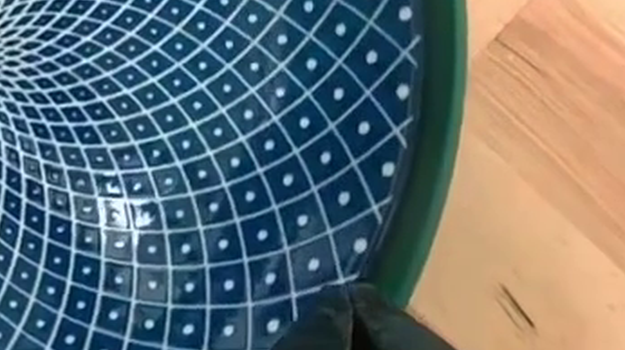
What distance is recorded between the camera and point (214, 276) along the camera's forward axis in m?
0.143

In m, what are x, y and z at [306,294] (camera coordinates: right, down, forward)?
(-0.001, 0.028, 0.137)

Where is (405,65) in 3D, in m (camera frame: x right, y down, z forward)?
(0.022, -0.026, 0.141)

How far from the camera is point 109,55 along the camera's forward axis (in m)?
0.154

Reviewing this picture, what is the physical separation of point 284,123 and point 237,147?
13 millimetres

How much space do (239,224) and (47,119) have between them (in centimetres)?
5.8

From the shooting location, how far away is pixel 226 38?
0.152m

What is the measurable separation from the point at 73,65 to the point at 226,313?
0.248ft

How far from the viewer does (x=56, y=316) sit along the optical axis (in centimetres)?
14.4

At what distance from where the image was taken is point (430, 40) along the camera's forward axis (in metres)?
0.141

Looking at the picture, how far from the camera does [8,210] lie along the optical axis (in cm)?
15.0

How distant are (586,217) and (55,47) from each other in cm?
14.4

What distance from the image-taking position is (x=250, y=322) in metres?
0.138

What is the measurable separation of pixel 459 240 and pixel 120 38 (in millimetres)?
102

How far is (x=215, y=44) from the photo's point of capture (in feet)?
0.499

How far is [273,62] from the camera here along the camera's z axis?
0.489 feet

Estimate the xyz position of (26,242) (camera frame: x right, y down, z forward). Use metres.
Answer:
(-0.073, 0.017, 0.148)
